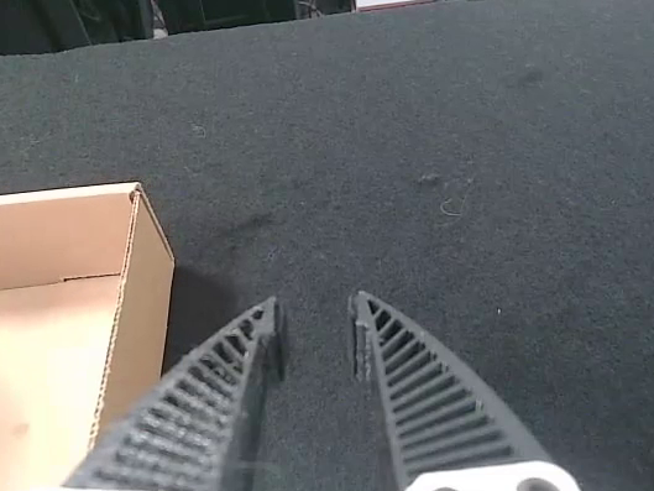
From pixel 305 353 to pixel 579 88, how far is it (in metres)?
0.209

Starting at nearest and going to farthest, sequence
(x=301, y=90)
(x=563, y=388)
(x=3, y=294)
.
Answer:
1. (x=563, y=388)
2. (x=3, y=294)
3. (x=301, y=90)

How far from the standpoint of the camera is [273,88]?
0.334 meters

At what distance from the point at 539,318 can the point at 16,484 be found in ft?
0.669

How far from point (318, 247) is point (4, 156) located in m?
0.195

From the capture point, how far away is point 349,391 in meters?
0.212

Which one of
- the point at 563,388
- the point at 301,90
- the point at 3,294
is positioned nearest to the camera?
the point at 563,388

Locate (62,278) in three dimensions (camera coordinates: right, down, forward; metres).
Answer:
(-0.121, 0.015, 0.260)

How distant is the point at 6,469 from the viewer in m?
0.207

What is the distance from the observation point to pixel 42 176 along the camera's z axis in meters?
0.305

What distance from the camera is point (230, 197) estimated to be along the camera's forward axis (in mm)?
282

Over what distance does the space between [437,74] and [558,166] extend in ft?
0.315

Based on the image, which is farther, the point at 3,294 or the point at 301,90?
the point at 301,90

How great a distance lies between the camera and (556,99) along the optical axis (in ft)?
0.978

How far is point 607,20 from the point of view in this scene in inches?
13.30

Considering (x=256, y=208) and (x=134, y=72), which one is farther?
(x=134, y=72)

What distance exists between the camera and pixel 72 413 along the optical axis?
8.60 inches

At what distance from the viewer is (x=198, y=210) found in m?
0.278

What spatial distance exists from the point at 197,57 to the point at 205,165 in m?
0.102

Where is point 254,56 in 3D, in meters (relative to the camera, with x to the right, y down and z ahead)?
(-0.046, -0.120, 0.356)

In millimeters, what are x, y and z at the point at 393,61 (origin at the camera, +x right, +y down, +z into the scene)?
(40, -111, 338)

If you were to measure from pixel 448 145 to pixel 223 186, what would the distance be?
11.8 cm
